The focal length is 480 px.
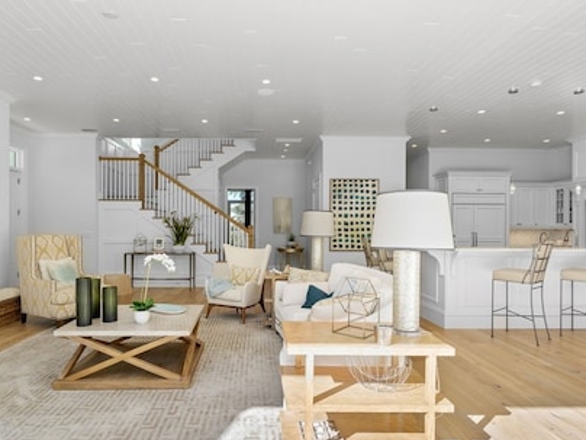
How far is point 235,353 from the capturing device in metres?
4.76

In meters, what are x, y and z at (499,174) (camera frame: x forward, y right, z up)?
(10.54, 4.37, 0.95)

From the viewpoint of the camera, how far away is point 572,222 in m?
10.4

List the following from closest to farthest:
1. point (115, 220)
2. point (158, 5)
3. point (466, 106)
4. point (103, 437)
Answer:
point (103, 437) < point (158, 5) < point (466, 106) < point (115, 220)

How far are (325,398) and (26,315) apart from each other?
17.2ft

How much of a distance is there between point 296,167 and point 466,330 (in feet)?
25.8

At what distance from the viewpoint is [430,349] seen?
95.0 inches

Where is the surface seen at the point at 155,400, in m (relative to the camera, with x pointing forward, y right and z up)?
(3.47, -1.00, -1.31)

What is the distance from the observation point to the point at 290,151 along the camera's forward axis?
1171 centimetres

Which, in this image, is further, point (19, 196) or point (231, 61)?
point (19, 196)

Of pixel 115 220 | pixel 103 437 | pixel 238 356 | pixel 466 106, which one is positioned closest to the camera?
pixel 103 437

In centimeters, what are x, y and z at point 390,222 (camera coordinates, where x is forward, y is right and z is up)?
(264, 52, -2)

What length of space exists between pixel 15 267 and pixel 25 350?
3.72 meters

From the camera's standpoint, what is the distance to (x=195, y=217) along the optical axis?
10396 mm

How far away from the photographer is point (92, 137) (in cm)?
900

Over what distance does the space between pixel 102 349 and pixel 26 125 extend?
19.7 feet

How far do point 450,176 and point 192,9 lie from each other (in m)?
7.84

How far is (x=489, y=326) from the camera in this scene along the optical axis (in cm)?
622

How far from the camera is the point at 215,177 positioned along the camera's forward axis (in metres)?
11.3

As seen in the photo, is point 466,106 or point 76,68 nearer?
point 76,68

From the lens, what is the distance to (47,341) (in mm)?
5142

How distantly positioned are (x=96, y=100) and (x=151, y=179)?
3.82m

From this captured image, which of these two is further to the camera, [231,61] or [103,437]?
[231,61]
